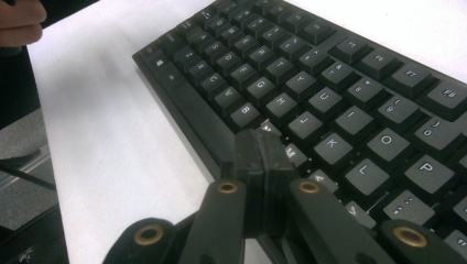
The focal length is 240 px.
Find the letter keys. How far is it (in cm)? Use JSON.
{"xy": [330, 110], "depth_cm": 12.6}
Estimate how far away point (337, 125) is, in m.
0.120
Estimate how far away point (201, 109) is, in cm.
15.2
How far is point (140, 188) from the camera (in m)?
0.153
